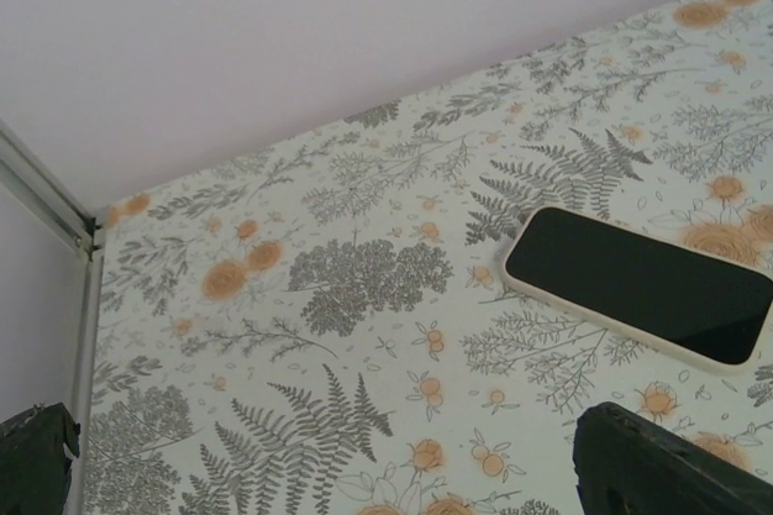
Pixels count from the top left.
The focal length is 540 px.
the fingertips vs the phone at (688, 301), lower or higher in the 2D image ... lower
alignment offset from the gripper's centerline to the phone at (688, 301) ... right by 228 mm, then down by 100 mm
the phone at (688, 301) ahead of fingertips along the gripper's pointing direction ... 212 mm
